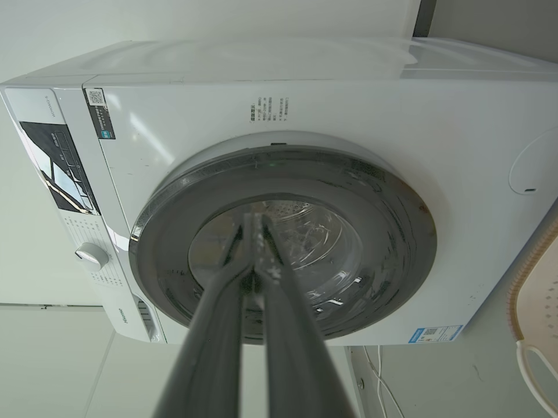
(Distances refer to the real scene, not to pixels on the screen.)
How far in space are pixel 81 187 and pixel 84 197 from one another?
0.022m

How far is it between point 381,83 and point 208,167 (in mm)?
232

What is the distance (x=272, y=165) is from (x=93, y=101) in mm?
242

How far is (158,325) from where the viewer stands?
2.048 feet

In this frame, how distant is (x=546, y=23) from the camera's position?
0.517 metres

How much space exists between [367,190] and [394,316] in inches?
15.99

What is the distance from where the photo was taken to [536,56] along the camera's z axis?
1.781ft

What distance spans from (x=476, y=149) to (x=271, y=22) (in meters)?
0.695

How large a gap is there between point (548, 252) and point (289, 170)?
376 mm

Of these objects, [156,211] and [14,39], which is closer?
[156,211]

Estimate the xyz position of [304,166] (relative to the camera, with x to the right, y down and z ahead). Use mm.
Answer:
(29, -51, 350)

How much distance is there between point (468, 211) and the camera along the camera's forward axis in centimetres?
50.0

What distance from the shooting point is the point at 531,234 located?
0.554 meters

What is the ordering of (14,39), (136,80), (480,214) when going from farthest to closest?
(14,39), (480,214), (136,80)

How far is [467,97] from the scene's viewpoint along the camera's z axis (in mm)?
383

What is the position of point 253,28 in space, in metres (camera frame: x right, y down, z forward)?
(-0.078, -0.543, 0.850)

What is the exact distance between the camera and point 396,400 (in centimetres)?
113.8

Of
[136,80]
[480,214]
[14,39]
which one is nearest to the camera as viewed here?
[136,80]

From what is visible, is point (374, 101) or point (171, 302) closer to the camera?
point (374, 101)

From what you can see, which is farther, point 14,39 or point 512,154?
point 14,39

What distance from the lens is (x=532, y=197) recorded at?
1.638 feet

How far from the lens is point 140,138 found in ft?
1.211

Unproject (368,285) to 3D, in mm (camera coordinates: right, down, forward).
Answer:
(162, 142, 547)
